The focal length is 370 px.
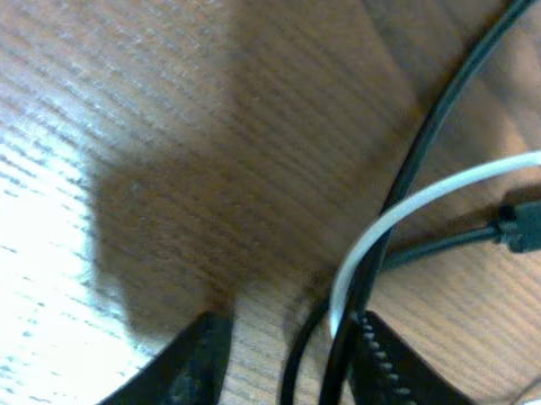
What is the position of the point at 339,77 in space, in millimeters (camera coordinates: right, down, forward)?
(17, -30, 88)

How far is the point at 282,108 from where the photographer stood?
0.285 ft

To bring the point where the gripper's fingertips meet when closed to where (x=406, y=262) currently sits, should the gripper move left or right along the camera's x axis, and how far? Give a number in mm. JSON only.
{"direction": "right", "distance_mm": 37}

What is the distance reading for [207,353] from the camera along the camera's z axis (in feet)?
0.27

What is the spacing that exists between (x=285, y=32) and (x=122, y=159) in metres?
0.05

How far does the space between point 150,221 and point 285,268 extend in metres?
0.04

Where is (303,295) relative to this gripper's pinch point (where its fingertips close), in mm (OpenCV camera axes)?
(6, -8, 7)

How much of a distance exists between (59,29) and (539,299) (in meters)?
0.16

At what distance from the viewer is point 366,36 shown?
0.09 metres

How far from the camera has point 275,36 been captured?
0.270 ft

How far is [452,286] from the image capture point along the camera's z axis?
0.11 metres

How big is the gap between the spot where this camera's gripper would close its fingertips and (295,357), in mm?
16

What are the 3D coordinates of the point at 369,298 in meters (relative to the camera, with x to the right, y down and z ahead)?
(0.028, 0.027, 0.101)

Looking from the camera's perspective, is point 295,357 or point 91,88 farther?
point 295,357

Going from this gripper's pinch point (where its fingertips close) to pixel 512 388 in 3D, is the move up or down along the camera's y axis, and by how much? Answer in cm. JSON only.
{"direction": "down", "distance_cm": 3.8}

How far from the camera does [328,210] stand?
0.10 meters

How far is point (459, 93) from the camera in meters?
0.10

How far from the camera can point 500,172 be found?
10.6 centimetres

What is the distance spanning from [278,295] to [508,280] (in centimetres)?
8.0

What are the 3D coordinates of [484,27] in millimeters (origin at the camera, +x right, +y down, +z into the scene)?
(56, -46, 93)

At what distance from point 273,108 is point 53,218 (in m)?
0.06

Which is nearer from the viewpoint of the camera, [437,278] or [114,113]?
[114,113]

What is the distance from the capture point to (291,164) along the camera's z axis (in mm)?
91

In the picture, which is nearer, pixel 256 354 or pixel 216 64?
pixel 216 64

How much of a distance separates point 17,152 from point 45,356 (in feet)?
0.16
